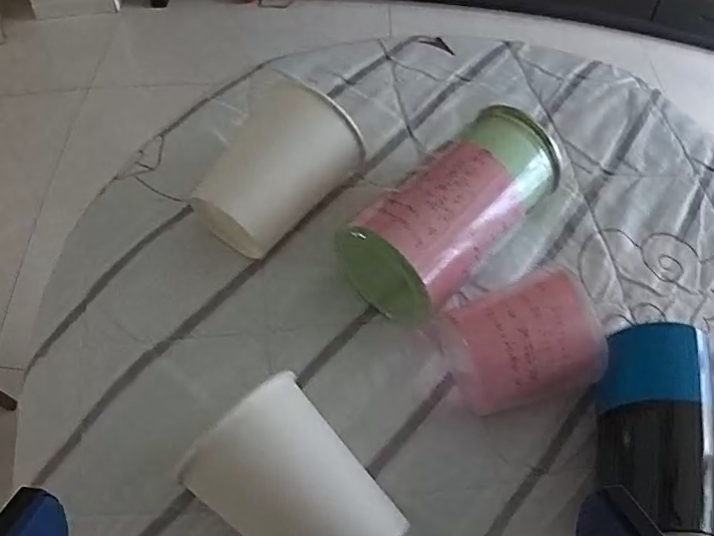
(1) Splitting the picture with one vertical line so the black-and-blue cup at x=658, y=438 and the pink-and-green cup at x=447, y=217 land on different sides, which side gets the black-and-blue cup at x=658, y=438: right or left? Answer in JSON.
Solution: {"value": "right"}
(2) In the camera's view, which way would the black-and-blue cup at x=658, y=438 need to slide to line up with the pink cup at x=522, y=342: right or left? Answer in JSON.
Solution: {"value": "left"}
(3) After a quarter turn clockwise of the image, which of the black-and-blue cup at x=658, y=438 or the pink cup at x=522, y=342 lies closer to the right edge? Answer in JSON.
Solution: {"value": "the pink cup"}
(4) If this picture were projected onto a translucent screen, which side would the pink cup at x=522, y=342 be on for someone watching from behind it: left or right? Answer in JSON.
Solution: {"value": "left"}
